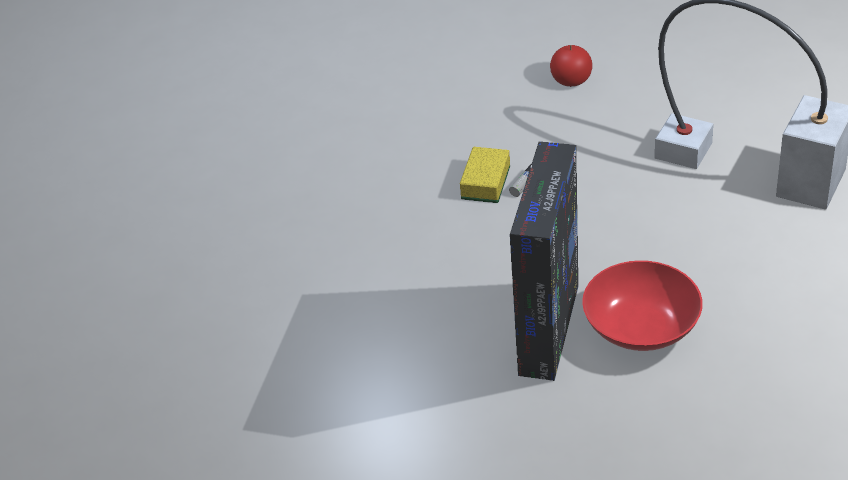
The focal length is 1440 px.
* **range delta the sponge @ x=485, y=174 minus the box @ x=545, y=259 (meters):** 0.5
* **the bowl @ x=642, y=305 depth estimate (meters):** 2.2
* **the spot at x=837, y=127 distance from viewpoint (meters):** 2.3
